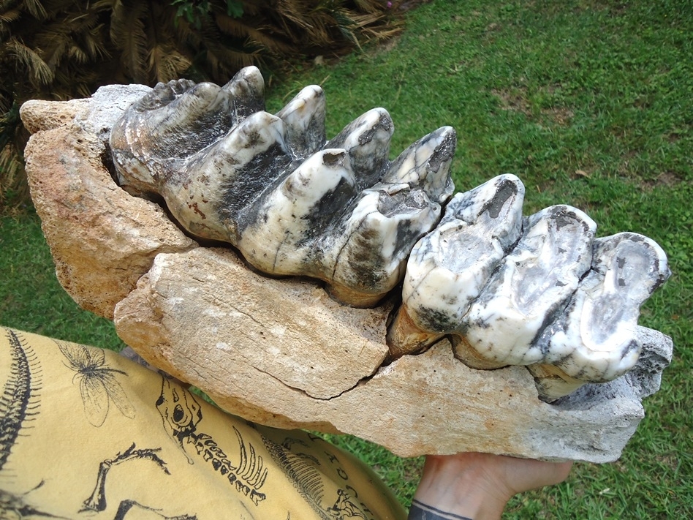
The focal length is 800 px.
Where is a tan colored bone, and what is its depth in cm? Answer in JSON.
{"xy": [259, 311], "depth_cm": 41.0}
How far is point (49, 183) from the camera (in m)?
0.41
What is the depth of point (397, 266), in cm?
38.2
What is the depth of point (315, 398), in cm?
41.8
